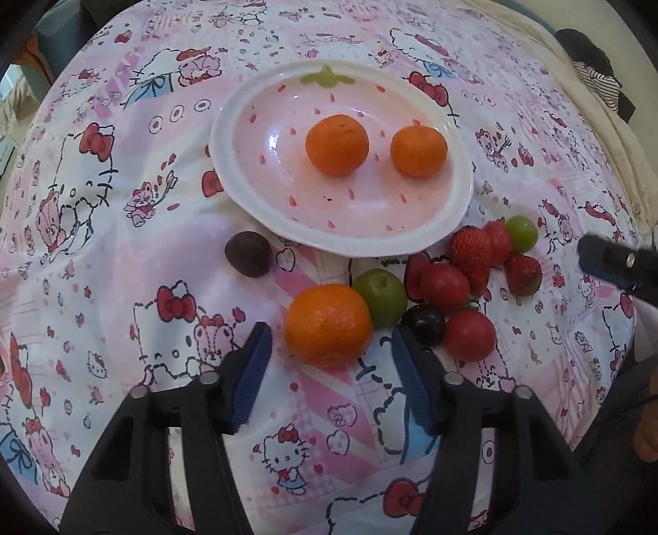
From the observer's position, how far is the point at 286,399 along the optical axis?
0.396 ft

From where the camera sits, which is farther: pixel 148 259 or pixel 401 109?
pixel 401 109

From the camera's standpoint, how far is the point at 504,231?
6.42 inches

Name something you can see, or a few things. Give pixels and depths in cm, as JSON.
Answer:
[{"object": "dark plum", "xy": [248, 259], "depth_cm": 12.6}, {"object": "green plum", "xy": [381, 296], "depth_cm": 13.3}, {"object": "green grape", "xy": [521, 234], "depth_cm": 15.8}, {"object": "Hello Kitty bedspread", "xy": [123, 206], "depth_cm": 13.4}, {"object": "pink strawberry-print plate", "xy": [247, 136], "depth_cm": 16.4}]

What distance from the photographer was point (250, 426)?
110mm

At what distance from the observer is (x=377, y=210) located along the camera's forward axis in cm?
17.3

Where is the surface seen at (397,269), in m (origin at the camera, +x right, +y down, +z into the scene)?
(0.043, 0.003, 0.159)

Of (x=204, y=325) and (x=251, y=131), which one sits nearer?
(x=204, y=325)

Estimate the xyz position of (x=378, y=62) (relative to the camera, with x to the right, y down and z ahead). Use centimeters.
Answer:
(5.3, -22.0, 20.9)

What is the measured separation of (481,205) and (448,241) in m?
0.06

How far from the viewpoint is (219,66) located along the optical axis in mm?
169

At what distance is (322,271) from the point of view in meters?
0.15

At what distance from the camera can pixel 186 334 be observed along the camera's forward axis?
119 mm

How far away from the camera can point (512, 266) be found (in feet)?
0.52

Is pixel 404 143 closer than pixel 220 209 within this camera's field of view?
No

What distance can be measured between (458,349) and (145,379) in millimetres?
178

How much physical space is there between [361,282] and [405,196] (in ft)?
0.28

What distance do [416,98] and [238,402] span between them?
262 mm
